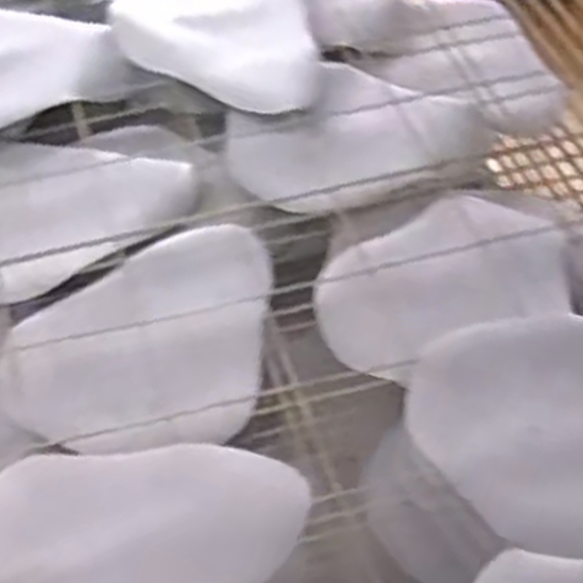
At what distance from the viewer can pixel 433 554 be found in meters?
0.68

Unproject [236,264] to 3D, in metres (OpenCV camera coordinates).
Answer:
(-0.048, -0.023, 0.832)

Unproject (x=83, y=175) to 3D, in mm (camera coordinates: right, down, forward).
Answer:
(-198, -109, 910)

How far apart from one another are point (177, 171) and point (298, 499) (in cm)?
40.0

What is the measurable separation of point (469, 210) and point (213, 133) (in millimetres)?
277

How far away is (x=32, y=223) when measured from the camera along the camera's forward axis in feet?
2.87

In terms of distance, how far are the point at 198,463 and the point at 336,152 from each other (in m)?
0.39

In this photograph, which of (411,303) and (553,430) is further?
(411,303)

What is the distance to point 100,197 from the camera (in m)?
0.90

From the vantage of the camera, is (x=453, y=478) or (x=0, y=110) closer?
(x=453, y=478)

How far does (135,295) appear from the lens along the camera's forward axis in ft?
2.62

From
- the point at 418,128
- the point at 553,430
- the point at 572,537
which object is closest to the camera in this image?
the point at 572,537

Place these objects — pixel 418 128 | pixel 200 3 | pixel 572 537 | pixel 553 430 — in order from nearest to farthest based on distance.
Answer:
pixel 572 537 → pixel 553 430 → pixel 418 128 → pixel 200 3

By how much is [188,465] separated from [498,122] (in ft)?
1.79

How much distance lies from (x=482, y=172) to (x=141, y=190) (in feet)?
1.12

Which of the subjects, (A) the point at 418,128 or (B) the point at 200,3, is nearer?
(A) the point at 418,128

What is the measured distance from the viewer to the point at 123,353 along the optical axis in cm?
74.3

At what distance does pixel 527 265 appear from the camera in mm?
837

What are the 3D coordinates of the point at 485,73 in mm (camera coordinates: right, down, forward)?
(206, -230, 1052)

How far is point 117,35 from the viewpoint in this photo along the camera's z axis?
1.06m

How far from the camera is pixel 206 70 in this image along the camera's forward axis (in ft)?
3.13

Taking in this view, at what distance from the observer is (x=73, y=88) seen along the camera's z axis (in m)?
1.03

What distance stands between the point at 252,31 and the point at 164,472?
0.55 meters
